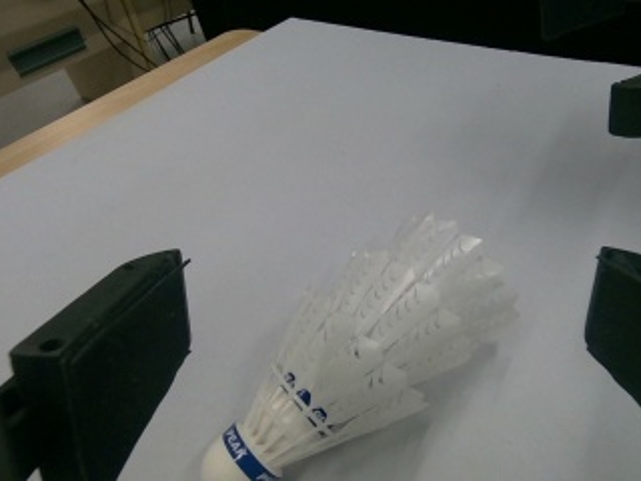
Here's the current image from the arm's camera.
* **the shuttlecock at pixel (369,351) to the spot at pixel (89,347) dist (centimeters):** 9.5
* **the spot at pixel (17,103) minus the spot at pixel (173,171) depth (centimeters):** 157.6
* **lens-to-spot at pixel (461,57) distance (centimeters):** 40.2
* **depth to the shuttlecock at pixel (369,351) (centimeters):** 14.2
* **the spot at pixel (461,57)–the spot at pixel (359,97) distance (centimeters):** 11.4
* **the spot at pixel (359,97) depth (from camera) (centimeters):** 37.3
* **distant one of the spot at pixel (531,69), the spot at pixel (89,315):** spot at pixel (531,69)
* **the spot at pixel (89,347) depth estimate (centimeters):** 6.4
